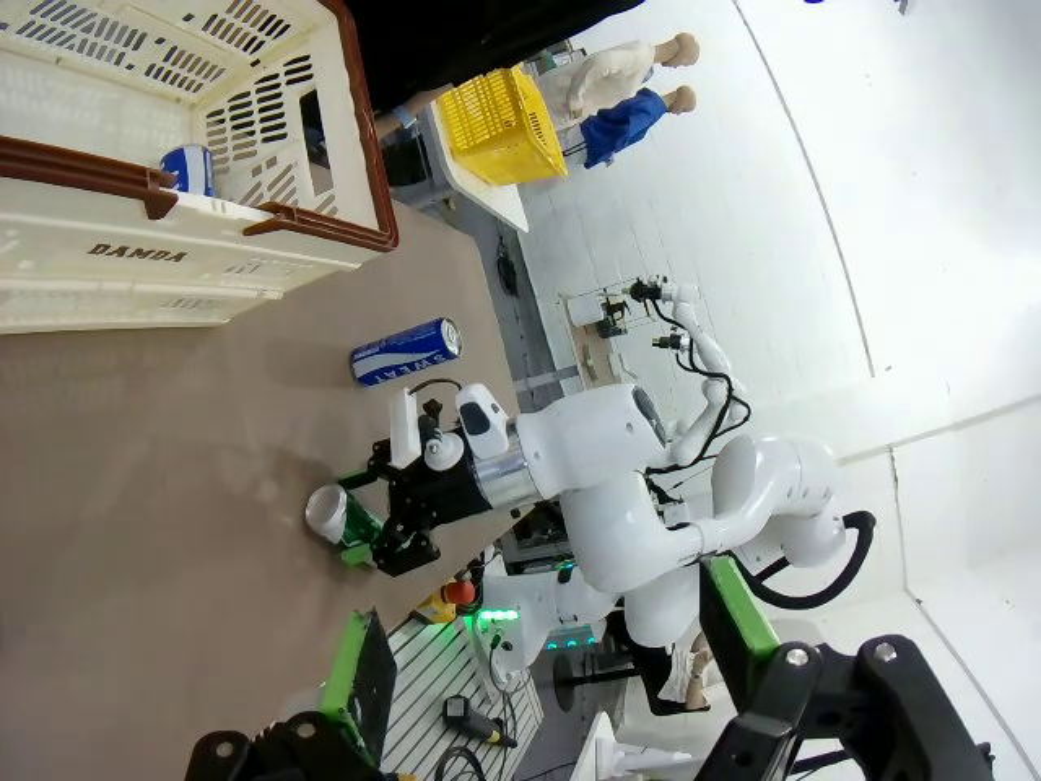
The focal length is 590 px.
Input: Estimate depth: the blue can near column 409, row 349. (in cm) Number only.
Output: 69.4
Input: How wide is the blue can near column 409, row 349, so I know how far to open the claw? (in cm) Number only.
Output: 5.0
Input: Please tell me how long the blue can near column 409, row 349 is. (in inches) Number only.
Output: 5.4
